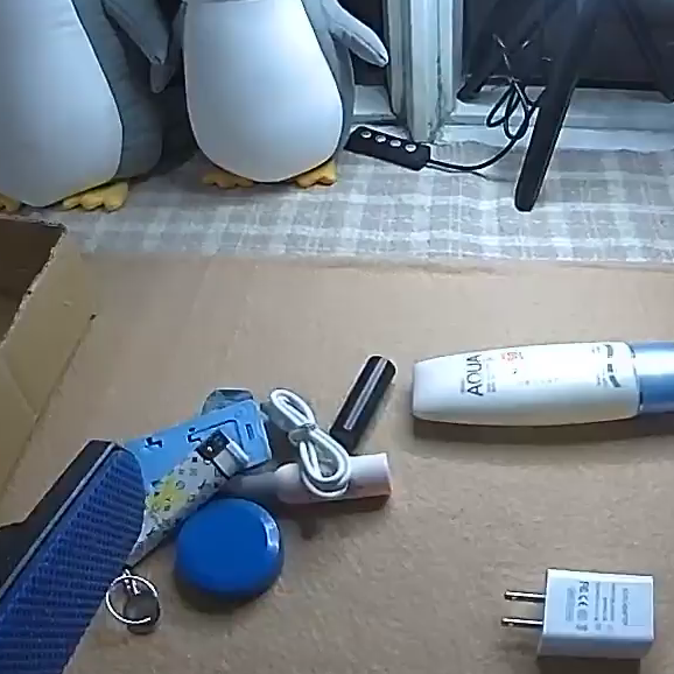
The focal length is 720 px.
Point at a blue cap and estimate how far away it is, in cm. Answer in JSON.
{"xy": [662, 376], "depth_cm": 35.4}
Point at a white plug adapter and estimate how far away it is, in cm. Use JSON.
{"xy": [591, 612], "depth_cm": 26.3}
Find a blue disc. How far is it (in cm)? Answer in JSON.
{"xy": [229, 549], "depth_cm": 29.4}
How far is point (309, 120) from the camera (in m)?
0.500
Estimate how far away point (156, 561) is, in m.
0.299
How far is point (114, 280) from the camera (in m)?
0.454
